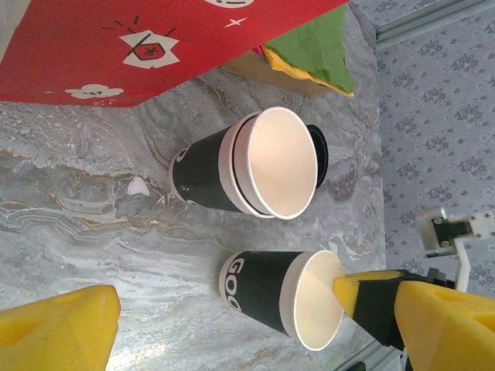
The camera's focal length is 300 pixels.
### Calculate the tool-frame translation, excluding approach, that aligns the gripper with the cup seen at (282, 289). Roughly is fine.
You'd move 2 cm right and 12 cm down.

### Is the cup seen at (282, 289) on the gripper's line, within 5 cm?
Nope

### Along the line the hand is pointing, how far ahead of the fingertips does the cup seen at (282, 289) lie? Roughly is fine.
Roughly 12 cm ahead of the tips.

